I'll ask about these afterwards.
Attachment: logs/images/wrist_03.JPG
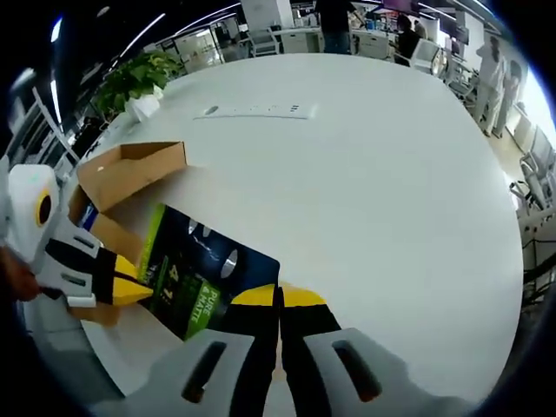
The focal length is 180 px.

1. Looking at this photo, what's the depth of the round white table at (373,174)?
The round white table at (373,174) sits about 7.9 inches away.
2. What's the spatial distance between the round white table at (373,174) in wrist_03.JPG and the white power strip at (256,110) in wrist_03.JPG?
Roughly 10.2 inches.
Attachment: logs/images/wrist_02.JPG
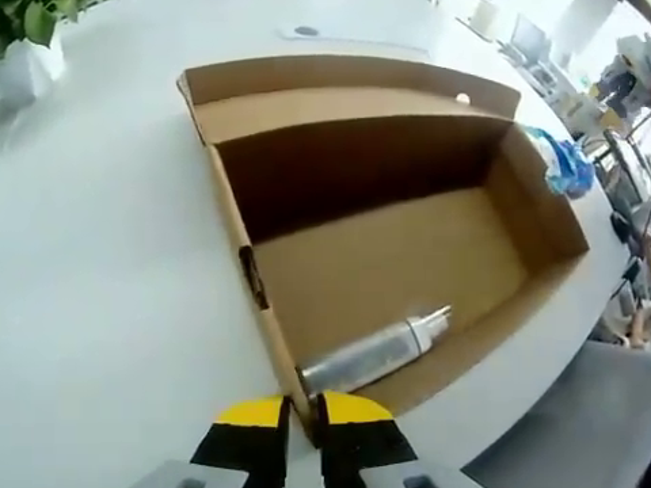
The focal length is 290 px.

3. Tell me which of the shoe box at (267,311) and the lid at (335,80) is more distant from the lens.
The more distant is the lid.
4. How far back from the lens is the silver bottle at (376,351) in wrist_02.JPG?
Its depth is about 6.7 inches.
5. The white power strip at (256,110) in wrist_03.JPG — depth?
The depth is 13.1 inches.
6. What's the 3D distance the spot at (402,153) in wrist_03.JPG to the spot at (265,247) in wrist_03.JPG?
I get 8.8 inches.
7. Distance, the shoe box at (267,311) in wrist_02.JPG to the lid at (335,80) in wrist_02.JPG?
The distance is about 11.1 inches.
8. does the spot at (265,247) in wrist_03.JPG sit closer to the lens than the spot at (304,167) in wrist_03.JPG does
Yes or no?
Yes
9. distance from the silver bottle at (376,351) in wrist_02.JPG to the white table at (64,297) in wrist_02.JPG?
~9.7 inches
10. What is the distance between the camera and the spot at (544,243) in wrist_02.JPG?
9.4 inches or so.
